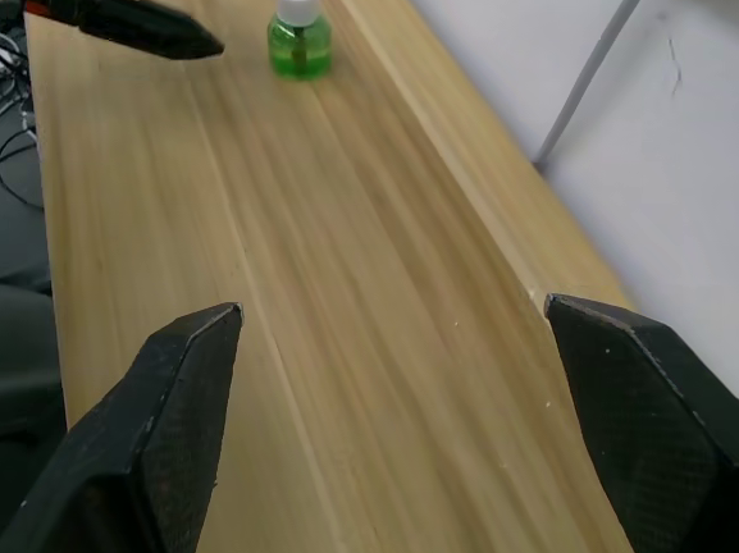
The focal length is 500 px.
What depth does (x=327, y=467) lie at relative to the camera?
0.749 ft

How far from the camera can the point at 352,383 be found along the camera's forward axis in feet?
0.82

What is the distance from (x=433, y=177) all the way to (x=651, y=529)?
0.879 feet

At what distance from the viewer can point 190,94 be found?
33.6cm

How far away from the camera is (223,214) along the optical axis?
0.955 feet

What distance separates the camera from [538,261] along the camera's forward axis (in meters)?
0.29

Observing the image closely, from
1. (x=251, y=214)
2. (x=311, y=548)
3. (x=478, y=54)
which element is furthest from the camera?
(x=478, y=54)

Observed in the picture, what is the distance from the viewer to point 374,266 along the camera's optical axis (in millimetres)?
283

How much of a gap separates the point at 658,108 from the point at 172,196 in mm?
282

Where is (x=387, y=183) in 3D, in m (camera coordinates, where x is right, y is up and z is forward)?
(0.011, 0.058, 0.313)

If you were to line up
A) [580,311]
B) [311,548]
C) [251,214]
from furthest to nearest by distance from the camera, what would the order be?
[251,214] > [311,548] > [580,311]

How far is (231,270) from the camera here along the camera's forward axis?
27.3 centimetres

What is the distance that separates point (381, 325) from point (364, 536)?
0.10 m

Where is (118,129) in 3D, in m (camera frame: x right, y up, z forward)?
(-0.162, 0.095, 0.314)

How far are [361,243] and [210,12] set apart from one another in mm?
239

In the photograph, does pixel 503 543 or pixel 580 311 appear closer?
pixel 580 311

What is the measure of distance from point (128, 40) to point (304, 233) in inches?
6.40

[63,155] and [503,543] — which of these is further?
[63,155]

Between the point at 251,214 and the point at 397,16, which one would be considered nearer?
the point at 251,214

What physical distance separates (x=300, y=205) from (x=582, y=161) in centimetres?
19.9

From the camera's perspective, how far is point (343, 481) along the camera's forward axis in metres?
0.23

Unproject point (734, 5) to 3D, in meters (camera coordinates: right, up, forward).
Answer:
(0.165, 0.122, 0.225)

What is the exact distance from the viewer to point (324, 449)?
0.762 ft
